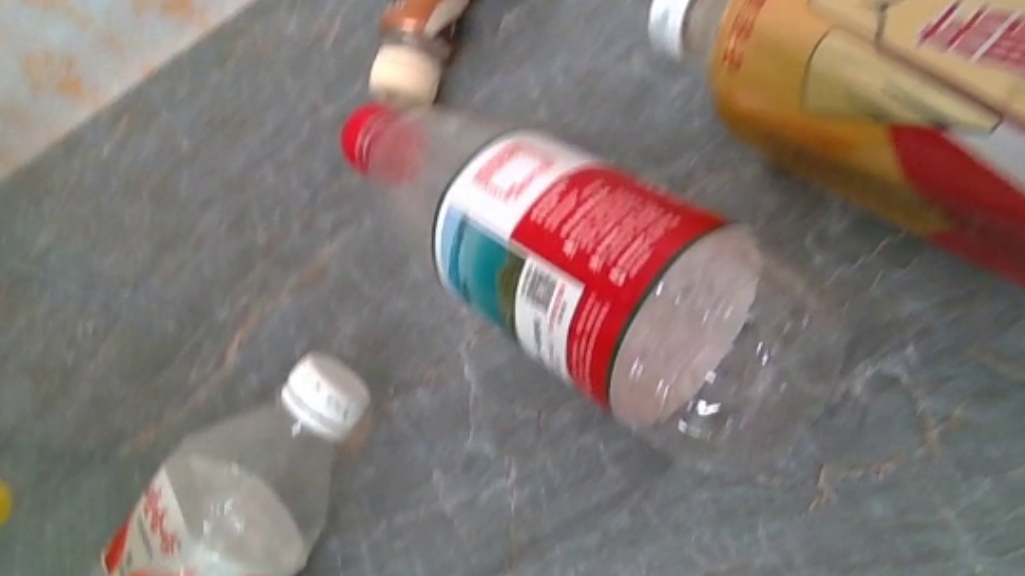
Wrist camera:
Does the width of the white cap at 324,394 exceed 2 centimetres? Write 1 for yes and 0 for no.
Answer: 1
Please tell me whether the red-labelled bottle at 649,301 or the white cap at 324,394 is farther from the camera.
Answer: white cap
The white cap at 324,394 and the red-labelled bottle at 649,301: distance (cm)? No need to be exact.
Answer: 14
Would a 4 centimetres slot accommodate the red-labelled bottle at 649,301 widthwise? Write 1 for yes and 0 for no.
Answer: 0
